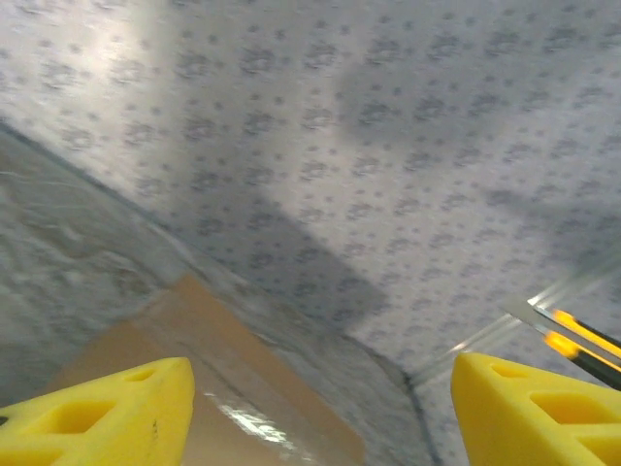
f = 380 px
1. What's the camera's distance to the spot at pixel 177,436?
Roughly 8.4 cm.
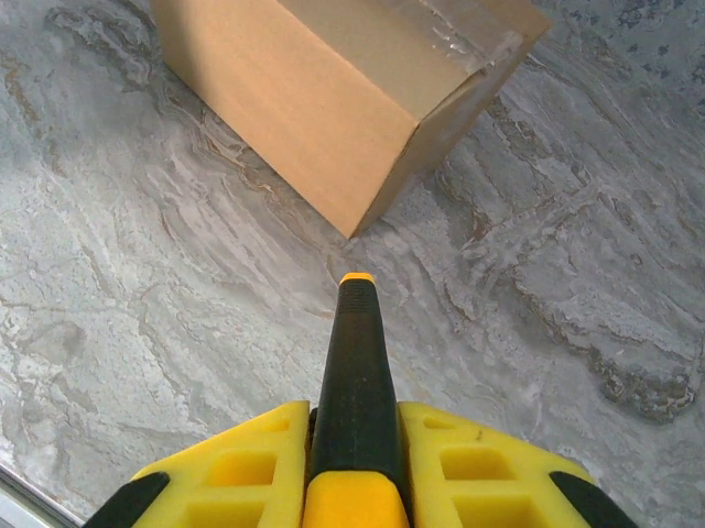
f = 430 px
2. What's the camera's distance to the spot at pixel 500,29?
Roughly 24.4 cm.
